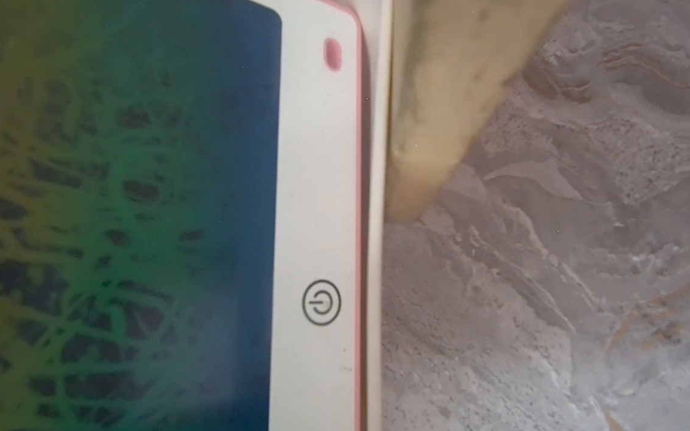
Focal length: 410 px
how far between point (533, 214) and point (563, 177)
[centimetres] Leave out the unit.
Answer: 1.9
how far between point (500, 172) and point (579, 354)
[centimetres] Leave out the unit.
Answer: 7.1
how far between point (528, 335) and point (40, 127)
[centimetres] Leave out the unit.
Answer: 15.7
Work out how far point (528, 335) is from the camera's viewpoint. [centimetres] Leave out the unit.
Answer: 14.8
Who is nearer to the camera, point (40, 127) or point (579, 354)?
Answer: point (40, 127)
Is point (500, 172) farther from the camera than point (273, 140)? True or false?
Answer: True
